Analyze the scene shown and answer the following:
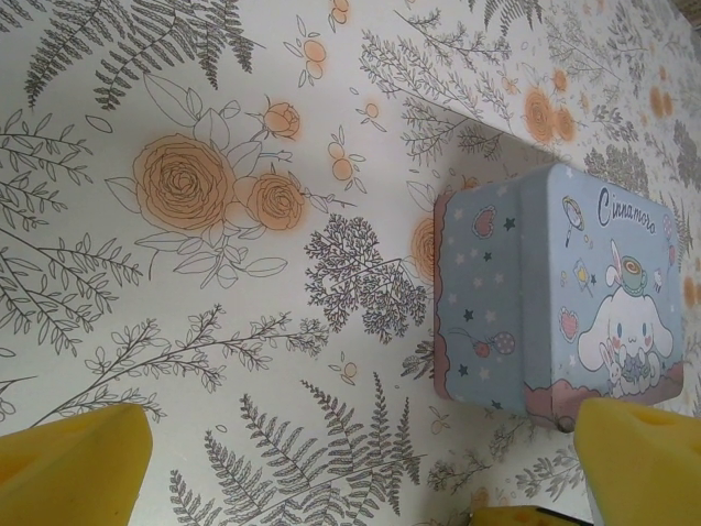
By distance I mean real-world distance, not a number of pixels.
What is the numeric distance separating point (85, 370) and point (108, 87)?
0.340 feet

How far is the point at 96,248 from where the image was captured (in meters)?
0.154

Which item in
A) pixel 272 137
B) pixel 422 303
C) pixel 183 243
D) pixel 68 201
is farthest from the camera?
pixel 422 303

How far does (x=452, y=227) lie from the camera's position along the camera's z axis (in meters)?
0.247

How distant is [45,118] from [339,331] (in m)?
0.146

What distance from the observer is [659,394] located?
0.262 meters

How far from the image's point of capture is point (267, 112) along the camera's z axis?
19.9cm

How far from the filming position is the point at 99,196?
0.156 metres

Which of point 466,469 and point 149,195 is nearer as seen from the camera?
point 149,195

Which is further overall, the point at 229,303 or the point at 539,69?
the point at 539,69

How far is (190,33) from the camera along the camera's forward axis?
0.590 ft

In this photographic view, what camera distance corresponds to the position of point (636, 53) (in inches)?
19.03

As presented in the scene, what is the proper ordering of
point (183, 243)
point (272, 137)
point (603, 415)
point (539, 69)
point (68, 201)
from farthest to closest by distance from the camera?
point (539, 69) > point (272, 137) > point (183, 243) > point (68, 201) > point (603, 415)

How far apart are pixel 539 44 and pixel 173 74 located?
31.1cm

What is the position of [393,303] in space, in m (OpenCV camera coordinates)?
(0.024, 0.022, 0.236)

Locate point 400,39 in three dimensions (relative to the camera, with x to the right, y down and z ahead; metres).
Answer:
(0.030, -0.134, 0.255)

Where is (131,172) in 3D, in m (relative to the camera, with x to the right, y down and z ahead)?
(-0.083, -0.034, 0.162)

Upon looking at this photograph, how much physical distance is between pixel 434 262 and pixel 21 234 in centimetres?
19.7

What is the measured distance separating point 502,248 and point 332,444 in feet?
0.422

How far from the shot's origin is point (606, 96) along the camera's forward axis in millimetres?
427

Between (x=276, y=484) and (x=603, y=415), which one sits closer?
(x=603, y=415)

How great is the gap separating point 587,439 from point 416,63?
0.235 meters

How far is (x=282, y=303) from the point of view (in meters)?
0.196
